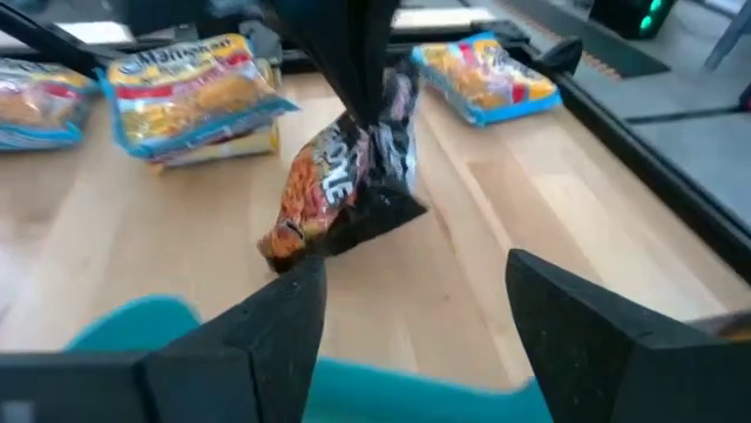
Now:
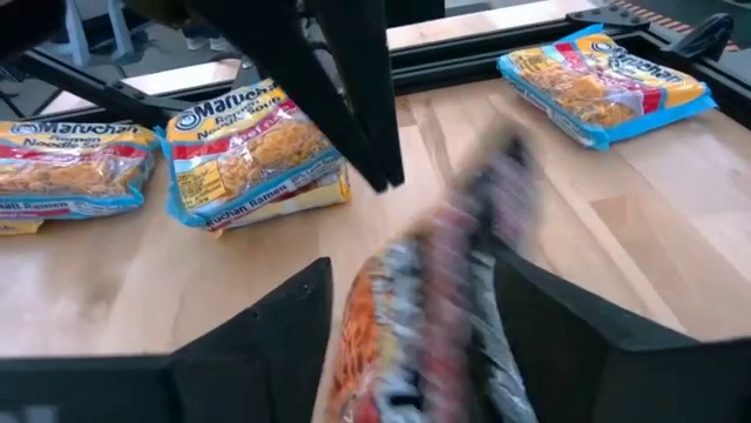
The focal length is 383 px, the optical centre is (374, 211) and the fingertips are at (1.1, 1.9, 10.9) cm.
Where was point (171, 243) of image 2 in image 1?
[109, 178]
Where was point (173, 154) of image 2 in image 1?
[116, 94]
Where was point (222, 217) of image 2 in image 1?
[164, 152]
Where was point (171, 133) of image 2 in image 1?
[114, 75]
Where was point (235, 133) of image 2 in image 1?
[177, 82]
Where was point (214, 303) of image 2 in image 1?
[153, 227]
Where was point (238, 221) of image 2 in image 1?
[177, 159]
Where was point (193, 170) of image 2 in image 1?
[137, 109]
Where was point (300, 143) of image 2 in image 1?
[240, 95]
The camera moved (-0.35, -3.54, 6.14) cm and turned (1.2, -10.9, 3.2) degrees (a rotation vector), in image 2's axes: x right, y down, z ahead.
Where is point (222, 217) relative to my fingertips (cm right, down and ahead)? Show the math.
Same point in image 1: (164, 152)
Lens distortion: small
Corrected for the turn = (164, 152) rotated by (-1.2, 10.9, -3.2) degrees = (249, 173)
Shift in y = 173 - 217 = -44 px
Pixels from centre = 173 - 211 = -38 px
Depth = (focal length * move down - pixels from centre * move ahead) / shift = (383 * (-3.54) - (-38) * 6.14) / (-44) = (-1355.82 - (-233.32)) / (-44) = -1122.5 / (-44) = 25.5 cm
Right of the camera = (x - centre x) * depth / focal length = (222 - 374) * 25.5 / 383 = -10.1 cm
Down from the camera = (y - centre y) * depth / focal length = (217 - 211) * 25.5 / 383 = 0.4 cm
Offset = (right, down, depth) - fingertips = (-10.1, 0.4, 25.5) - (1.1, 1.9, 10.9) = (-11.2, -1.5, 14.6) cm
Would the fingertips close on that exact spot? no
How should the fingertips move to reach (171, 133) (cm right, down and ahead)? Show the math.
Same point in image 1: (114, 75)
Lens distortion: small, but the shift is too small to rely on once the turn is undone
Depth by eye ≈ 28.9 cm
Right of the camera ≈ -15.5 cm
Down from the camera ≈ -6.0 cm
Offset = (right, down, depth) - fingertips = (-15.5, -6.0, 28.9) - (1.1, 1.9, 10.9) = (-16.6, -7.9, 18.0) cm
Would the fingertips close on that exact spot? no
